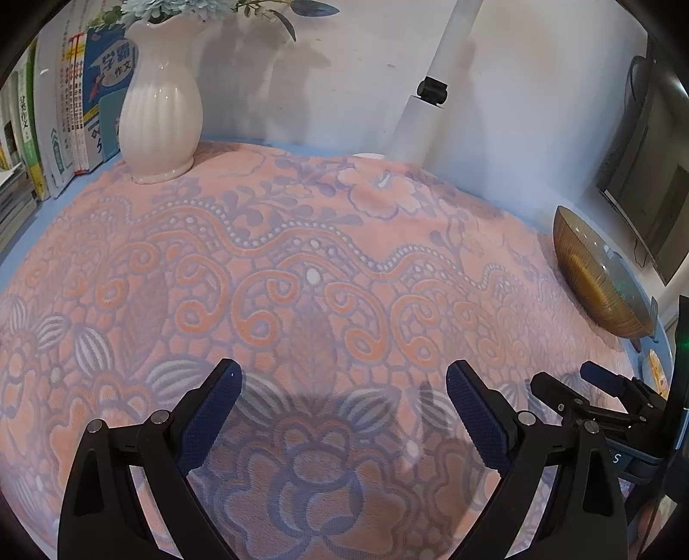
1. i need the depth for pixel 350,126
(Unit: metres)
0.335 meters.
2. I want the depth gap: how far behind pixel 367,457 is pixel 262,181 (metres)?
0.123 meters.
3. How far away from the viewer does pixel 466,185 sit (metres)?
0.401 meters.
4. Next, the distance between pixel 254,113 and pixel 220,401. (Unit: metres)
0.380 meters.
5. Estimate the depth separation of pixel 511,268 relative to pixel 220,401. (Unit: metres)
0.170 meters.
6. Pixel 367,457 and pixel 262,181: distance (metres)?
0.236 meters.
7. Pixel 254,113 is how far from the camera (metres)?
0.310 meters.
